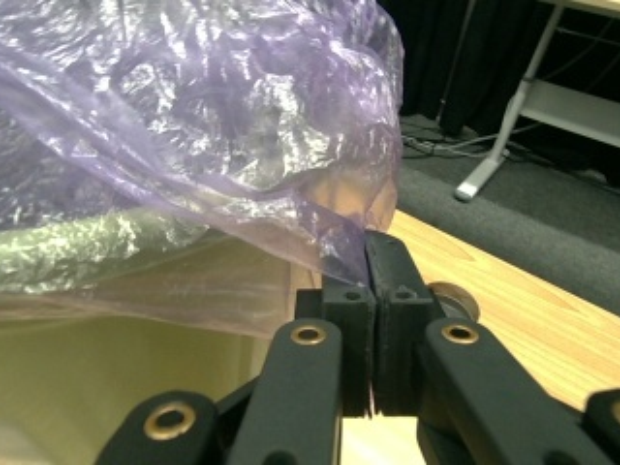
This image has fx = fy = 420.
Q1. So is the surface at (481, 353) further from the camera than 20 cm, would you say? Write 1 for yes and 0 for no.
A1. 0

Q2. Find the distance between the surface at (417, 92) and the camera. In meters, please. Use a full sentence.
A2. The surface at (417, 92) lies at roughly 2.024 m from the camera.

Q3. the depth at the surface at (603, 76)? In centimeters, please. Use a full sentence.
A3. The estimated depth of the surface at (603, 76) from the camera is 152.6 cm.

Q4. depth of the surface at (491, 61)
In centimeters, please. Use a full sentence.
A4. In camera coordinates, the surface at (491, 61) has a depth of 174.5 cm.

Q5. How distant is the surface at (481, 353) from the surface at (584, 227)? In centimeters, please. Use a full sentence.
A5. The 3D distance between the surface at (584, 227) and the surface at (481, 353) comes to 174.9 cm.

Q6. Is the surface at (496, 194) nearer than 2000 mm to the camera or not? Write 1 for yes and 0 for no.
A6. 1

